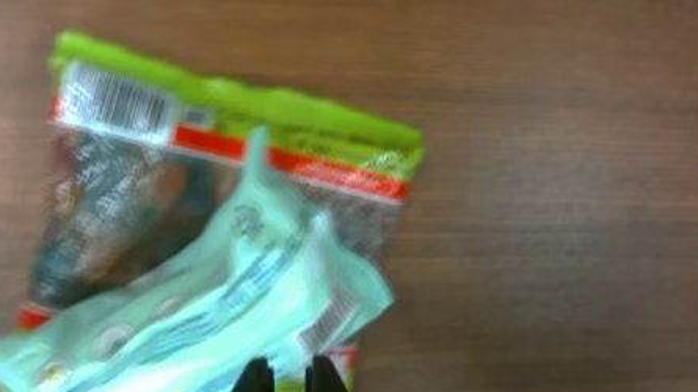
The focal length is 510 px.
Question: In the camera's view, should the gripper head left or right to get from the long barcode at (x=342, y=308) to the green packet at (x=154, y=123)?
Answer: left

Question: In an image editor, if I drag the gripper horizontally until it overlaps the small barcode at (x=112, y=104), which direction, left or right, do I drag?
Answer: left

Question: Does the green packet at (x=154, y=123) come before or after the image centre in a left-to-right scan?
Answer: before

